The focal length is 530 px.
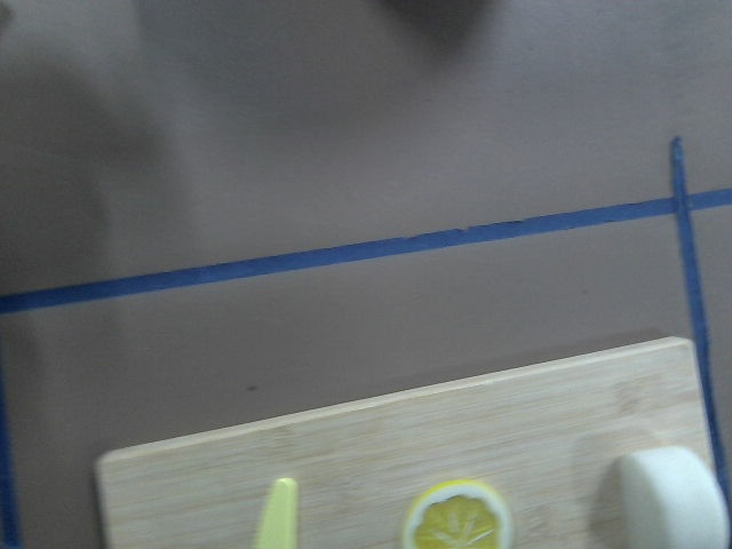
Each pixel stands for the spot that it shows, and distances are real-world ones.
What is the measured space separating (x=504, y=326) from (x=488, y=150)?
103 millimetres

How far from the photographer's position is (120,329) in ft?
0.954

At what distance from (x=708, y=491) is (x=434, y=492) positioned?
0.442 ft

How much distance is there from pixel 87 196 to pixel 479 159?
22.1cm

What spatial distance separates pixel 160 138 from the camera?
29.6cm

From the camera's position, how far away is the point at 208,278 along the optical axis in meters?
0.296

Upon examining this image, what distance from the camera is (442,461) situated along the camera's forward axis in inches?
11.32

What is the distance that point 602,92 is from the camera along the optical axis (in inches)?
12.48

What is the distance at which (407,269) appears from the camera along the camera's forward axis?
30.5 cm

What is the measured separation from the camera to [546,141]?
0.313 m

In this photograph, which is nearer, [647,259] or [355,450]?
[355,450]

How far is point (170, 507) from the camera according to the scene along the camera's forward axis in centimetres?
27.4

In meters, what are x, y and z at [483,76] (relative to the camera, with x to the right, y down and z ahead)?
(0.068, -0.118, 0.312)

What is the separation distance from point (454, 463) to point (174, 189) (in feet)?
0.707

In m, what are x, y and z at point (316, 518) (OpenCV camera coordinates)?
(-0.026, 0.127, 0.279)

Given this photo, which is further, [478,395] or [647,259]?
[647,259]

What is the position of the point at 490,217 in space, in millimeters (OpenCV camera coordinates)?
(72, -35, 309)

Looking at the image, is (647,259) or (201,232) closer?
(201,232)

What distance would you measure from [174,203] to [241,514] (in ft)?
0.560

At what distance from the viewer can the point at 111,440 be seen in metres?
0.288

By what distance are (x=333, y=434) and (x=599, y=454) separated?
148 mm
